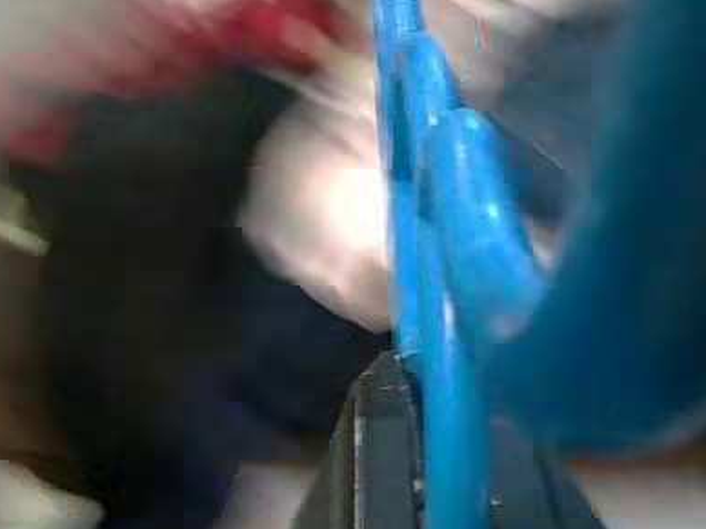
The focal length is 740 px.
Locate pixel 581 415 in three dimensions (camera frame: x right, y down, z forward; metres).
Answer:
(0.016, 0.011, 0.052)

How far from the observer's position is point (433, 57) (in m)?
0.090

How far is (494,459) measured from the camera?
7.3 centimetres

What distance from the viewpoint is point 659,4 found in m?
0.032

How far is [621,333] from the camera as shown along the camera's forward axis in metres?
0.044

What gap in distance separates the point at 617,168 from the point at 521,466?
4.3 centimetres

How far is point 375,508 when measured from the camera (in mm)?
73

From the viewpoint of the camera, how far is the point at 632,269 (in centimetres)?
4.1

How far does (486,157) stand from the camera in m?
0.064

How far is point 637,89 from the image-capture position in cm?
3.5

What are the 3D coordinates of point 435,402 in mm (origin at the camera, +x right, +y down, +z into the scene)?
(7, 12, 66)

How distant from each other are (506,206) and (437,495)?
0.027 metres

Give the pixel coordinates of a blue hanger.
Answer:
(432, 186)

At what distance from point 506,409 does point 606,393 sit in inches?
0.42
